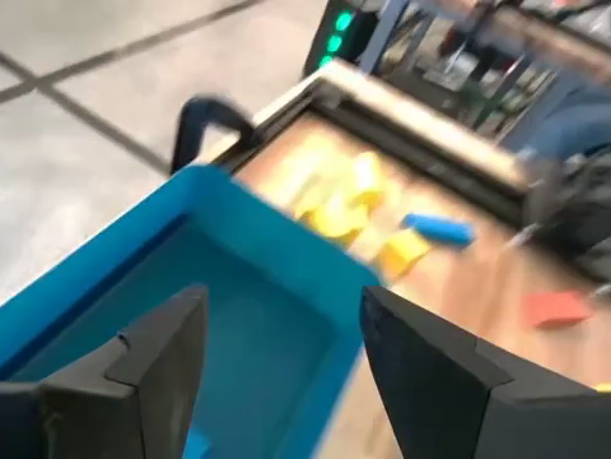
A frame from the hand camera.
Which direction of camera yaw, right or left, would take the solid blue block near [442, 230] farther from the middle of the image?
Left

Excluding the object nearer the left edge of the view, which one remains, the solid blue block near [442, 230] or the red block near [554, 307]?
The red block

